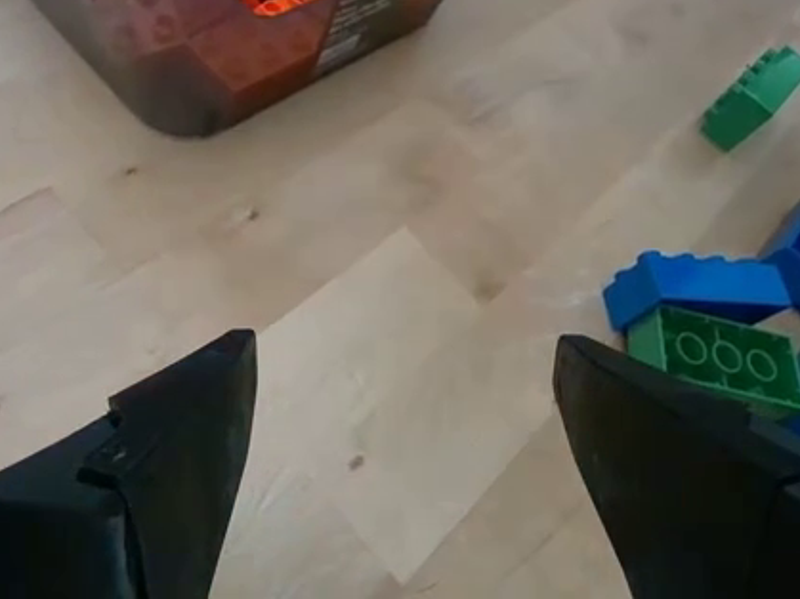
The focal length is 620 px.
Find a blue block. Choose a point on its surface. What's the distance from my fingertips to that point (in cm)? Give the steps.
Where the fingertips would meet: at (407, 371), depth: about 11.0 cm
Blue block: at (734, 290), depth: about 25.2 cm
Forward = object depth - fingertip depth = 25.2 - 11.0 = 14.2 cm
Right of the fingertips: about 14.7 cm
Down from the fingertips: about -0.8 cm
Distance = sqrt(forward^2 + right^2 + down^2) = sqrt(14.2^2 + 14.7^2 + (-0.8)^2) = 20.5 cm
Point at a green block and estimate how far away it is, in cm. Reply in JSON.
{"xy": [730, 357], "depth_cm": 25.2}
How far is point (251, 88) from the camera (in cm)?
25.6
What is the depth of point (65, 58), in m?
0.265
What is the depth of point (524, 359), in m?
0.249
